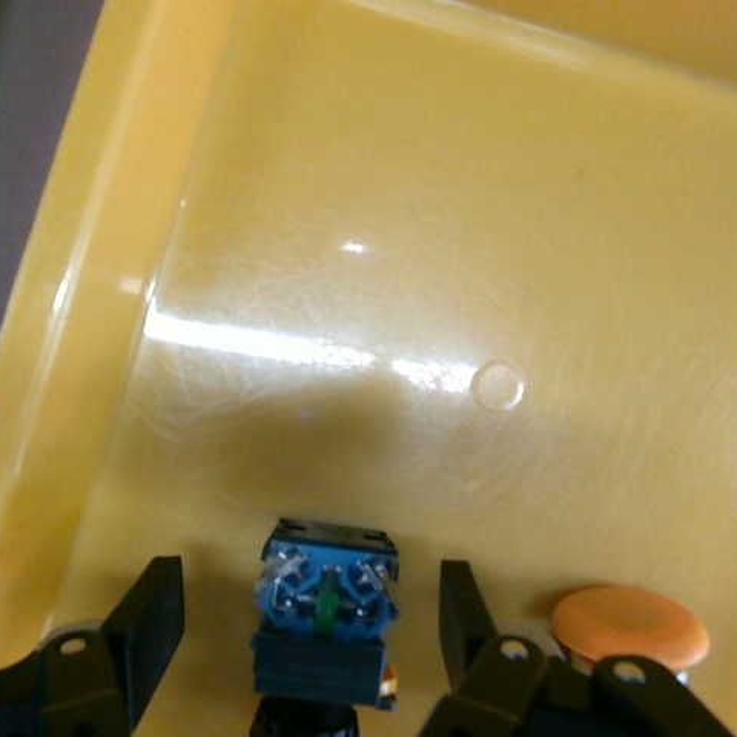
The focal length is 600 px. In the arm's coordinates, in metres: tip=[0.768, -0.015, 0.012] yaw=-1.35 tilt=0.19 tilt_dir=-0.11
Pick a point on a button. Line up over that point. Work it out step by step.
Button: pixel (324, 622)
Where the gripper would land: (314, 587)
Error right in the image ≈ 0.002 m
Error up in the image ≈ -0.006 m
Image right, in the arm's axes = (cos(yaw), sin(yaw)) = (cos(-1.35), sin(-1.35)) = (0.219, -0.976)
Image up, in the arm's axes = (-sin(yaw), cos(yaw)) = (0.976, 0.219)
Move = error right × image right + error up × image up = 0.002 × (0.219, -0.976) + (-0.006) × (0.976, 0.219) = (-0.005, -0.003) m
Target = tip + move = (0.768, -0.015) + (-0.005, -0.003) = (0.763, -0.018) m
Distance to move = √((-0.005)² + (-0.003)²) = 0.006 m
Already lined up (within 0.02 m)? 0.006 < 0.02, so yes
